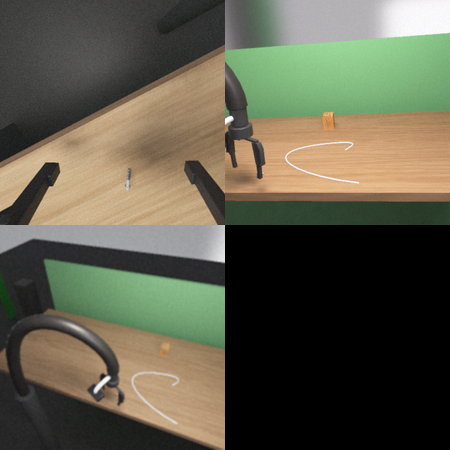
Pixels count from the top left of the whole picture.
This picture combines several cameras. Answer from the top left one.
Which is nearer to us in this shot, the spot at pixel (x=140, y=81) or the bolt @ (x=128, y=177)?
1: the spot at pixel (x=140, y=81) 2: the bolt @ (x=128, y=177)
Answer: 2
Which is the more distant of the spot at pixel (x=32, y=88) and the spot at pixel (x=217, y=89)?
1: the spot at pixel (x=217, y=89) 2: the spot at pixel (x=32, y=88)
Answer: 2
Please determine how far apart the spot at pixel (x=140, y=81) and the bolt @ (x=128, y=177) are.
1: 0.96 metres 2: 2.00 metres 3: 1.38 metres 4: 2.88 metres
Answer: 1
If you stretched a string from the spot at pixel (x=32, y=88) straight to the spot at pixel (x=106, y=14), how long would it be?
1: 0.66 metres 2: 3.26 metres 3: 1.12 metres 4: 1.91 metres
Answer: 1
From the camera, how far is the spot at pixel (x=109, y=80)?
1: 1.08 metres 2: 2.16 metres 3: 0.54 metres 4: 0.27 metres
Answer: 1
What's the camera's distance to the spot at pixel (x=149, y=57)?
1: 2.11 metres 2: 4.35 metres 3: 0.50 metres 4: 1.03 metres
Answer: 4
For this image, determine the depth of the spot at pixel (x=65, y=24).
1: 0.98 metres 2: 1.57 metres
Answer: 1
